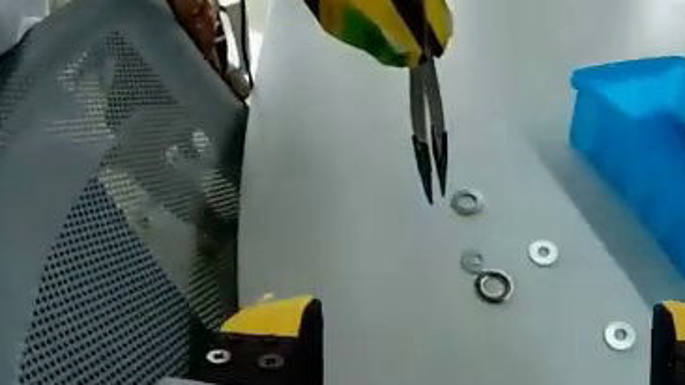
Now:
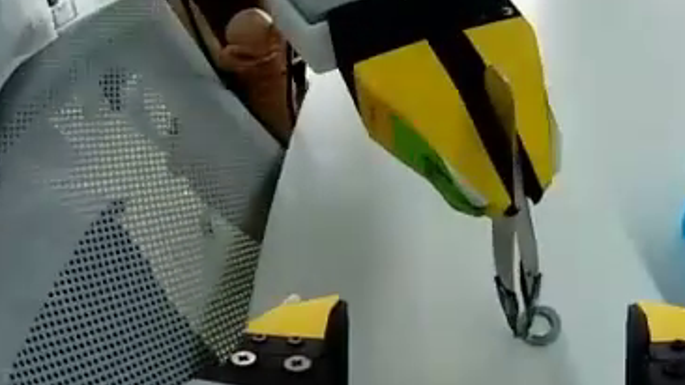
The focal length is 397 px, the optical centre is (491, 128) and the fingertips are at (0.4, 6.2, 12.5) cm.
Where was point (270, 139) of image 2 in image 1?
[231, 94]
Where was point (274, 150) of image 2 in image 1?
[235, 104]
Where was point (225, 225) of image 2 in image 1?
[204, 169]
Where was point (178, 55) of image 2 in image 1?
[158, 21]
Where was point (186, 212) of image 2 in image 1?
[171, 159]
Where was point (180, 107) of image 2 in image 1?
[160, 67]
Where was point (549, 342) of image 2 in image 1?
[475, 214]
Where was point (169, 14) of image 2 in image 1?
out of view
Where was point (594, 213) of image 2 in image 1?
[499, 129]
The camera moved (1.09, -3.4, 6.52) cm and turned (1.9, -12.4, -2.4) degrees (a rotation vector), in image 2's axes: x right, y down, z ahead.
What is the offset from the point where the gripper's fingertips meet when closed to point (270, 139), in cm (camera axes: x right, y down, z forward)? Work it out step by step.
Same point in image 1: (231, 94)
Lens distortion: too large to triangulate
Estimated depth ≈ 25.7 cm
Right of the camera ≈ -16.1 cm
Down from the camera ≈ 0.8 cm
Offset = (right, down, depth) - fingertips = (-16.1, 0.8, 25.7) - (0.4, 6.2, 12.5) = (-16.5, -5.4, 13.2) cm
Would closing now pinch that exact spot? no
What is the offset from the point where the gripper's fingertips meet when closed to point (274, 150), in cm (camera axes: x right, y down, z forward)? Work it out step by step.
Same point in image 1: (235, 104)
Lens distortion: too large to triangulate
Estimated depth ≈ 25.6 cm
Right of the camera ≈ -15.7 cm
Down from the camera ≈ 1.6 cm
Offset = (right, down, depth) - fingertips = (-15.7, 1.6, 25.6) - (0.4, 6.2, 12.5) = (-16.1, -4.6, 13.1) cm
Would closing now pinch that exact spot? no
